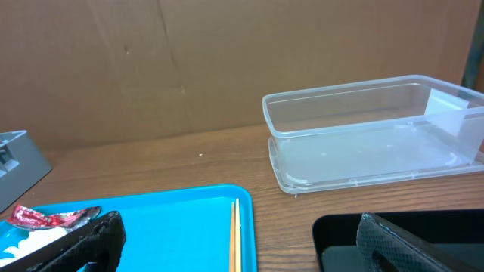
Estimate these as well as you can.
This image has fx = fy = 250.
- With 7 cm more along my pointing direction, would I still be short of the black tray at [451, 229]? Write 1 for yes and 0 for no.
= 1
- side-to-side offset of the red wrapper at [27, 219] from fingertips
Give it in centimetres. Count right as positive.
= -32.3
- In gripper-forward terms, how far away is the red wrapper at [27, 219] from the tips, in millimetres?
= 208
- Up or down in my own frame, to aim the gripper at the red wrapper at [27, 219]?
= down
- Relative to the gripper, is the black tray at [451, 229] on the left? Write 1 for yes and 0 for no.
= 0
